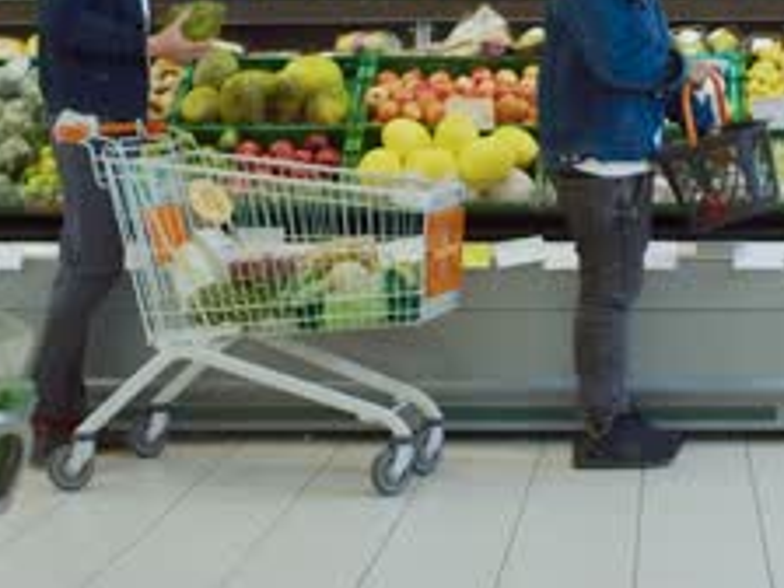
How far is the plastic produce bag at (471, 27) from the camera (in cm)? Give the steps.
Edges: (437, 44), (511, 33)
Actual size ≈ 23.4 cm
Size in the image = √((511 − 437)² + (44 − 33)²) = 75 px
Focal length ≈ 1770 px
Depth = focal length × actual size / size in the image = 1770 × 23.4 / 75 = 552.2 cm
